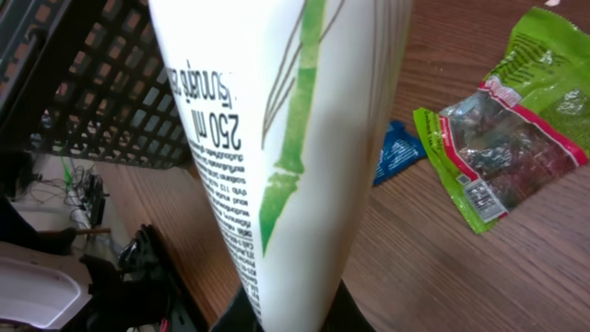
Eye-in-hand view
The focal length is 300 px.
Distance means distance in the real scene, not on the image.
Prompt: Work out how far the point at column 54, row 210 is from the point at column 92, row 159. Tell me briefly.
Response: About 3.32m apart.

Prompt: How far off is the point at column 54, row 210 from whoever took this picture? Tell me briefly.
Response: I'd estimate 2.96m.

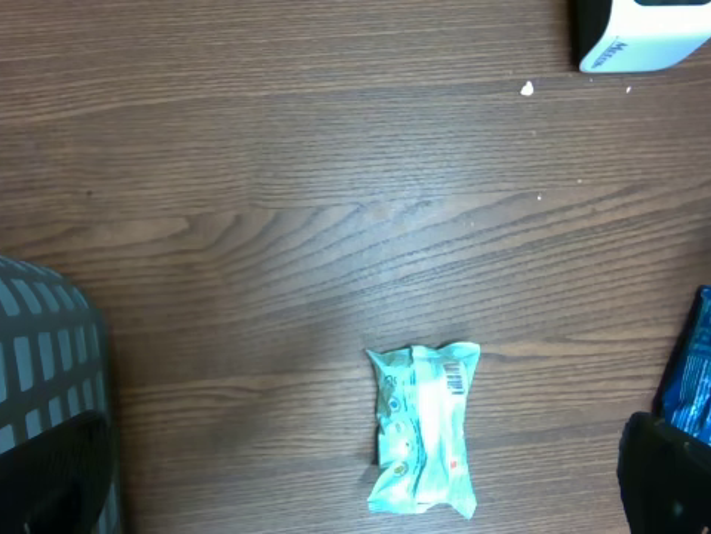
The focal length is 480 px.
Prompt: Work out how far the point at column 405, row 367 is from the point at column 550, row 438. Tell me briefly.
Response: About 0.14m apart.

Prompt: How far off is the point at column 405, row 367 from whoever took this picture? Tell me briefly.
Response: I'd estimate 0.36m.

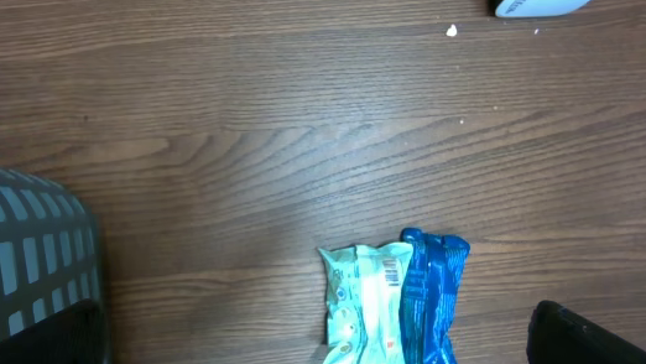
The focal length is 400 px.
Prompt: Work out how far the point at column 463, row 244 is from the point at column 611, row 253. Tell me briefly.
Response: About 0.17m apart.

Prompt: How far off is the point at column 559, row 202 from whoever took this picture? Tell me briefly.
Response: I'd estimate 0.41m.

